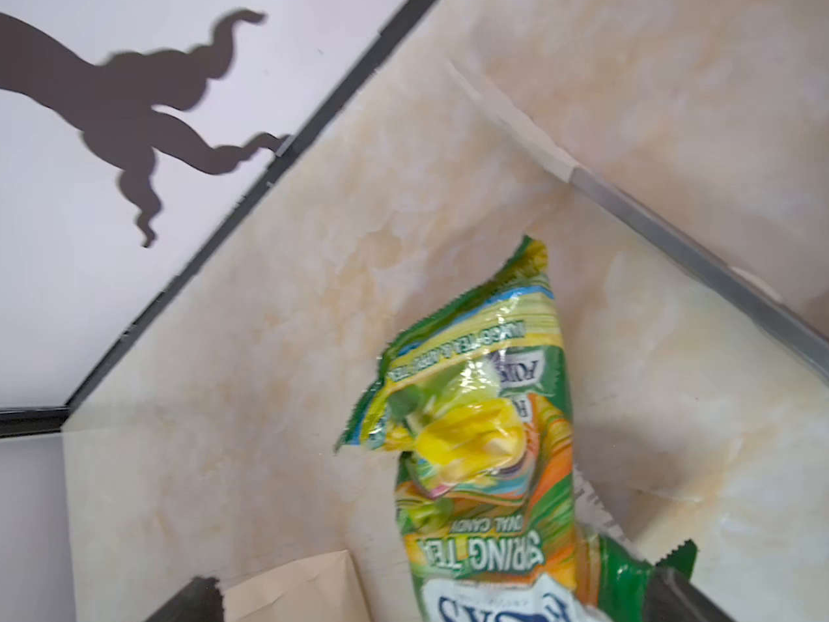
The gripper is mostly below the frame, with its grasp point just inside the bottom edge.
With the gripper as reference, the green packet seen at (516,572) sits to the right.
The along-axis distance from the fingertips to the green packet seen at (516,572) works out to 45 mm.
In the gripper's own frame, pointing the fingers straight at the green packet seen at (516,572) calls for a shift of 29 mm to the right and 50 mm down.
